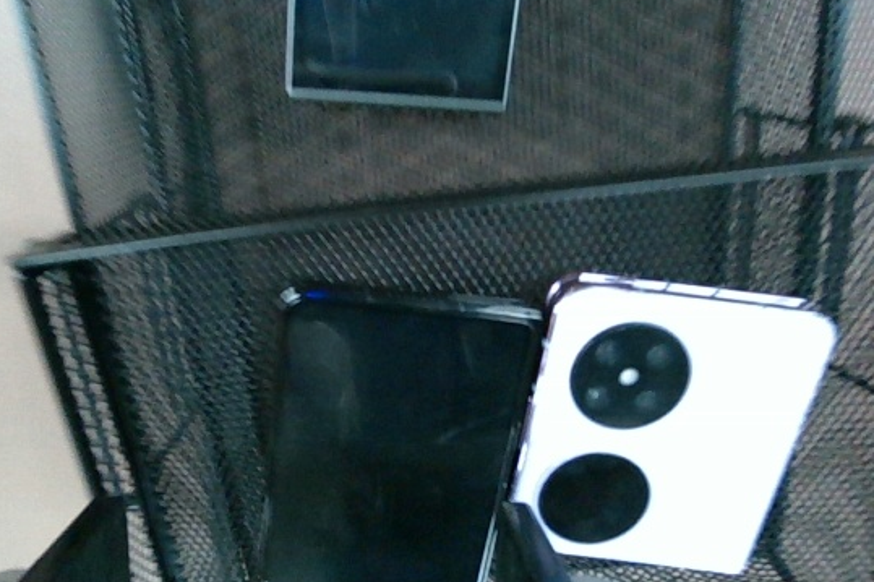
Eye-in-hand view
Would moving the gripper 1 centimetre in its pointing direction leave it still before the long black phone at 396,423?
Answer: Yes.
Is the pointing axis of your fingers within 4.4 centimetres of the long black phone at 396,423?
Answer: Yes.
